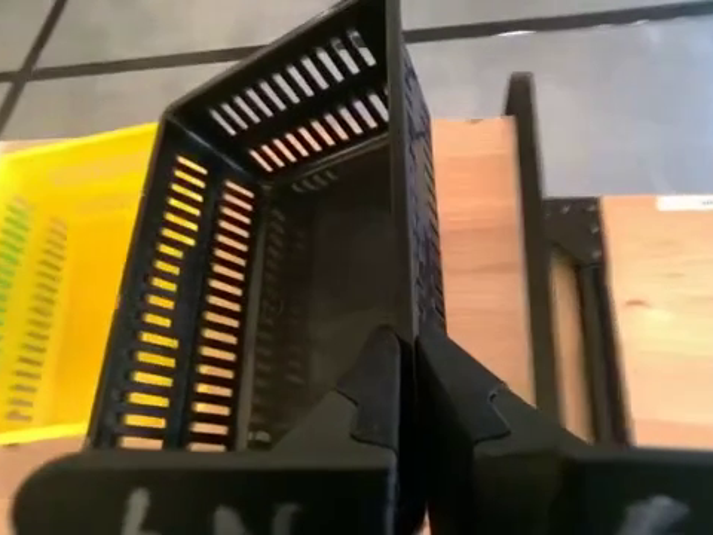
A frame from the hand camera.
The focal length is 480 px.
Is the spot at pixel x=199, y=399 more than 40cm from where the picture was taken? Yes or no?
No.
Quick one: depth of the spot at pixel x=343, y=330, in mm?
174mm.
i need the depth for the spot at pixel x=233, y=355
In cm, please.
18.2cm.
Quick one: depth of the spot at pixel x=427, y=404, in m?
0.078m.
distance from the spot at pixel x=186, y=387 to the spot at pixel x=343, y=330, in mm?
58mm.
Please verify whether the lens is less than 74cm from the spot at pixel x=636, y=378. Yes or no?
Yes.
